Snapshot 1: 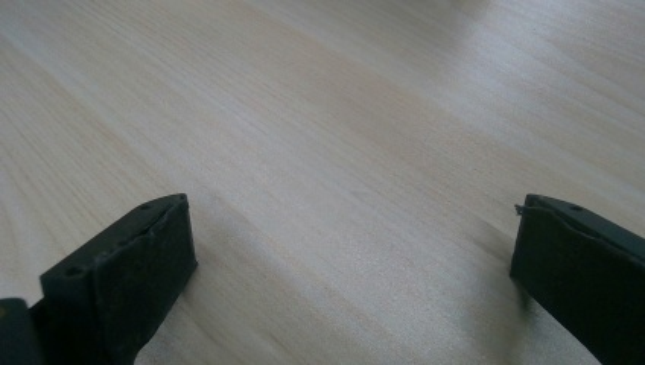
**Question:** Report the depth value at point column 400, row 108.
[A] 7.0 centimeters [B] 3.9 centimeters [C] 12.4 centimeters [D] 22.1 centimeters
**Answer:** [C] 12.4 centimeters

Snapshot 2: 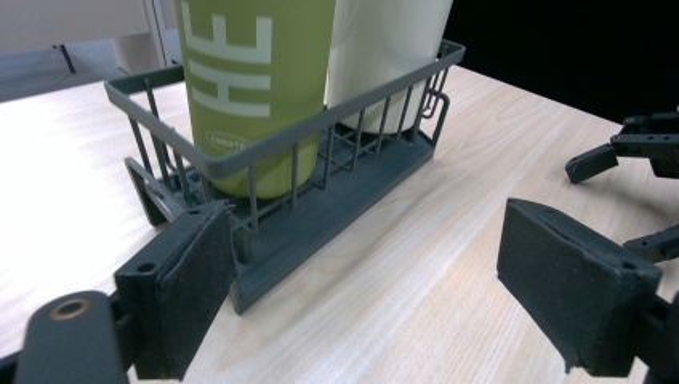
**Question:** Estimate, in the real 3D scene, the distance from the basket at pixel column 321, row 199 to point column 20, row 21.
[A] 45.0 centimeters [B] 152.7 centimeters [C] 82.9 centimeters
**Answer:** [B] 152.7 centimeters

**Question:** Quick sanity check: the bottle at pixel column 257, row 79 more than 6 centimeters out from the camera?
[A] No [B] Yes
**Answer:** [B] Yes

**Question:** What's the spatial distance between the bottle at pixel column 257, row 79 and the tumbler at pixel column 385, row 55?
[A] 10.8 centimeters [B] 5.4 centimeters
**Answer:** [A] 10.8 centimeters

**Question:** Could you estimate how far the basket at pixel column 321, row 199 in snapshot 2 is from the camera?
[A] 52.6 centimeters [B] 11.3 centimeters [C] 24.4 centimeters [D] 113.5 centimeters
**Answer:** [C] 24.4 centimeters

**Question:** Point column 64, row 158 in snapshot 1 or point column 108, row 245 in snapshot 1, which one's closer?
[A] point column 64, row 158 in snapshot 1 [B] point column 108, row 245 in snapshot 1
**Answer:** [B] point column 108, row 245 in snapshot 1

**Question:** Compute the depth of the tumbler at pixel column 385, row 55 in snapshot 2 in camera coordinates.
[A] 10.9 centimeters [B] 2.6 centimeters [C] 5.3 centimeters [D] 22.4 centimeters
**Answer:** [D] 22.4 centimeters

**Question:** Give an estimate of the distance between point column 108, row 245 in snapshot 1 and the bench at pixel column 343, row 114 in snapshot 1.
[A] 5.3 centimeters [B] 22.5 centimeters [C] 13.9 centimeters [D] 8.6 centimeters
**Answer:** [D] 8.6 centimeters

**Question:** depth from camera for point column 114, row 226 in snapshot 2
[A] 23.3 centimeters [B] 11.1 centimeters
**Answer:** [A] 23.3 centimeters

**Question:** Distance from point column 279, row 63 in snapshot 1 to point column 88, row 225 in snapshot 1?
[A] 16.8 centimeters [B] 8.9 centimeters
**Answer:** [B] 8.9 centimeters

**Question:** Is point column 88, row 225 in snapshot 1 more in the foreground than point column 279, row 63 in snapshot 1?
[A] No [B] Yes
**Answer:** [B] Yes

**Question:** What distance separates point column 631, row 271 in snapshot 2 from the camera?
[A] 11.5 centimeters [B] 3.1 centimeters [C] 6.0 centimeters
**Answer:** [C] 6.0 centimeters

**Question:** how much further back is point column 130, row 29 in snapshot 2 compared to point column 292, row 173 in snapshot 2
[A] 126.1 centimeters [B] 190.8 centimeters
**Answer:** [A] 126.1 centimeters

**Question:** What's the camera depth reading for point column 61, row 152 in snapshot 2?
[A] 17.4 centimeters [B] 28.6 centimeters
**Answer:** [B] 28.6 centimeters

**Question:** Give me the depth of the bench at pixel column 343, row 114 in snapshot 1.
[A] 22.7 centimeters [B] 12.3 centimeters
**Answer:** [B] 12.3 centimeters

